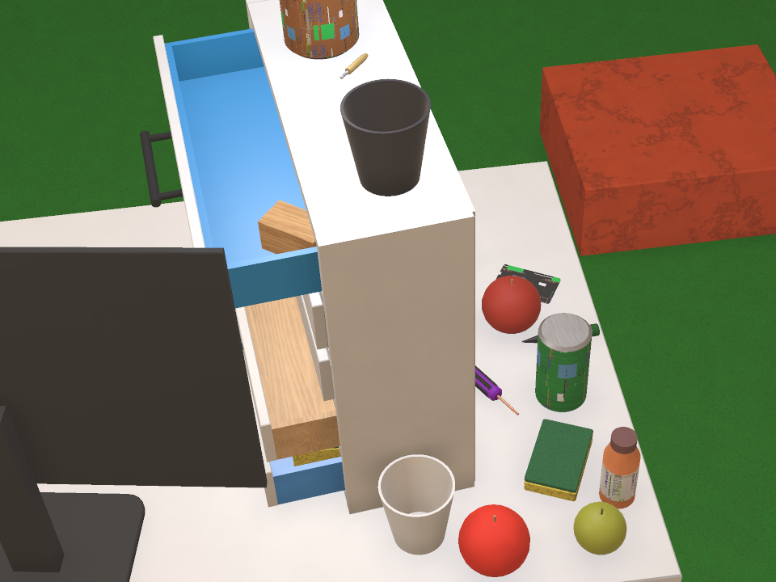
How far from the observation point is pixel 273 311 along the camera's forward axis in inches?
65.49

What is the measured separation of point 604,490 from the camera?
1.535m

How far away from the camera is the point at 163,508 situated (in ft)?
5.170

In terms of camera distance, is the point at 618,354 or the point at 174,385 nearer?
the point at 174,385

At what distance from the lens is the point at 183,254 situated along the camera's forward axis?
3.836 ft

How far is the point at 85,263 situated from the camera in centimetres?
118.4

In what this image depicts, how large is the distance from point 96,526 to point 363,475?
33.0 cm

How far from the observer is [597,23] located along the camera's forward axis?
3.716m

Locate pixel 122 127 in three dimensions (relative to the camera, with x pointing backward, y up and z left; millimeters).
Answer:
(-3471, 440, 714)

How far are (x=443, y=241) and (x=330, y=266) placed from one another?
0.378 ft

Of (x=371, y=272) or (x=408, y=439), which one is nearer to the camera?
(x=371, y=272)

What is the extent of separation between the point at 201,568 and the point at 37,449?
0.255m

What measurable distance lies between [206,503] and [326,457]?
15.7 cm

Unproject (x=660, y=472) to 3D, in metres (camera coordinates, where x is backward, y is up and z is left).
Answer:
(-2.572, -0.361, -0.542)

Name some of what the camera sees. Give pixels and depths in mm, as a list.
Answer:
- screwdriver [489, 388]: 1663 mm
- cup [417, 495]: 1534 mm

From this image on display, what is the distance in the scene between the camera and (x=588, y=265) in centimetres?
300.5

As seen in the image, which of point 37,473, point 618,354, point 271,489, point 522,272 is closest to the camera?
point 37,473

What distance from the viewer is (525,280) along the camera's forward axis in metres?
1.734
